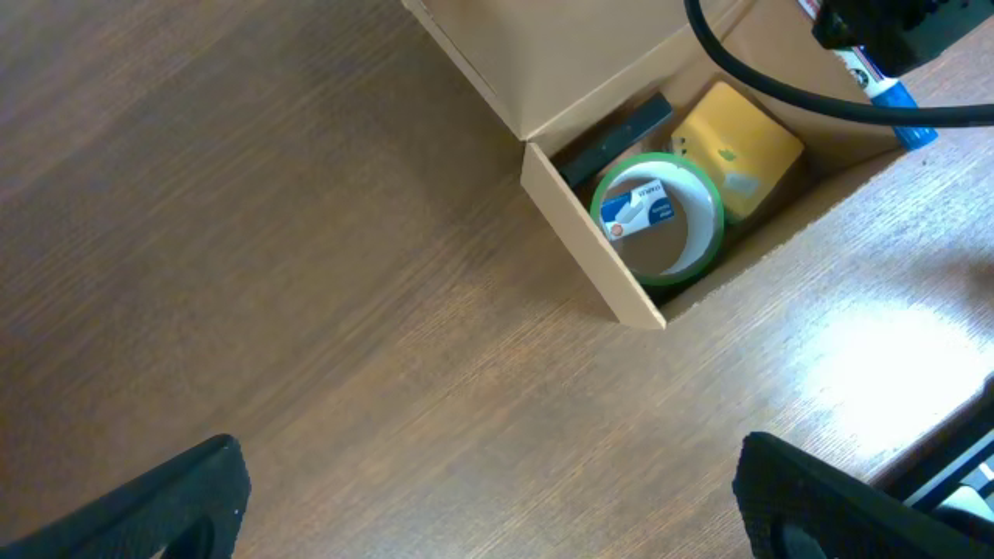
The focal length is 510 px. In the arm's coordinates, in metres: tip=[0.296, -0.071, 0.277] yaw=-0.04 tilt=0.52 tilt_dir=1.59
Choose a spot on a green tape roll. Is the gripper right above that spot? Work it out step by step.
Green tape roll: pixel (688, 185)
Spot straight below the gripper: (510, 349)
Error right in the picture ~ 0.122 m
Error up in the picture ~ 0.116 m
Picture right, in the arm's axes = (cos(yaw), sin(yaw)) = (cos(-0.04), sin(-0.04)) = (0.999, -0.040)
Picture up, in the arm's axes = (-sin(yaw), cos(yaw)) = (0.040, 0.999)
Move = error right * picture right + error up * picture up = 0.122 * (0.999, -0.040) + 0.116 * (0.040, 0.999) = (0.127, 0.111) m
Target = tip + move = (0.296, -0.071) + (0.127, 0.111) = (0.423, 0.040) m
Distance to move = sqrt(0.127**2 + 0.111**2) = 0.169 m
Lined up (within 0.02 m)? 0.169 >= 0.02, so no
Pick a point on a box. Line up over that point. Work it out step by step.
Box: pixel (564, 59)
Spot straight below the gripper: (510, 349)
Error right in the picture ~ 0.032 m
Error up in the picture ~ 0.176 m
Picture right, in the arm's axes = (cos(yaw), sin(yaw)) = (cos(-0.04), sin(-0.04)) = (0.999, -0.040)
Picture up, in the arm's axes = (-sin(yaw), cos(yaw)) = (0.040, 0.999)
Move = error right * picture right + error up * picture up = 0.032 * (0.999, -0.040) + 0.176 * (0.040, 0.999) = (0.039, 0.175) m
Target = tip + move = (0.296, -0.071) + (0.039, 0.175) = (0.335, 0.104) m
Distance to move = sqrt(0.039**2 + 0.175**2) = 0.179 m
Lined up before moving (within 0.02 m)? 0.179 >= 0.02, so no
